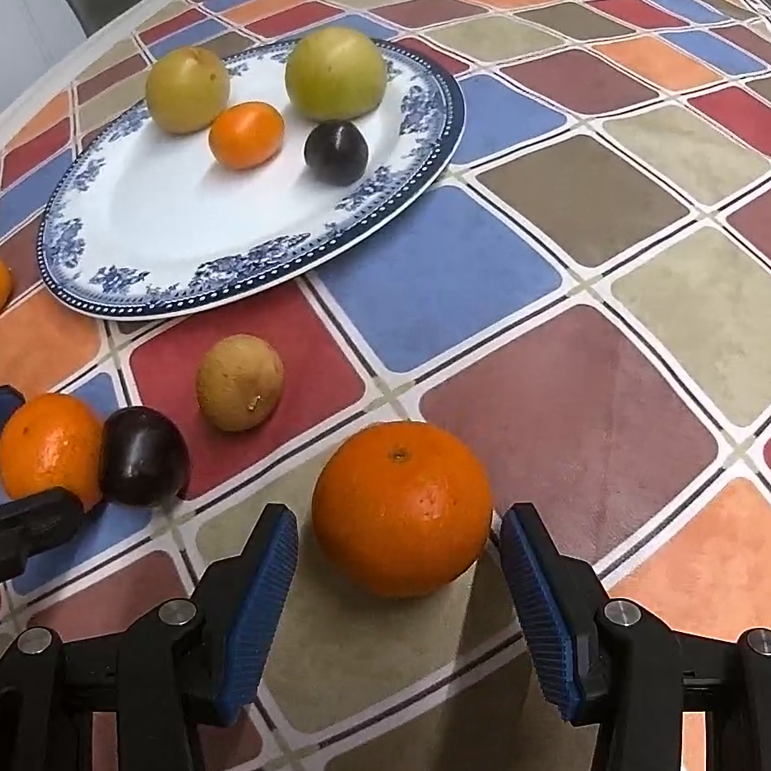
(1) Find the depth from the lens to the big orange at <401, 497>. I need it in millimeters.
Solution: Approximately 100 millimeters
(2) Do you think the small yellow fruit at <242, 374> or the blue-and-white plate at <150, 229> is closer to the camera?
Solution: The small yellow fruit
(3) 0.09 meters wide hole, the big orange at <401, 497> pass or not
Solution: Yes
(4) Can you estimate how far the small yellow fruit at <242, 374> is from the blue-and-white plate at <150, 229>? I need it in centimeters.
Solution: Approximately 11.5 centimeters
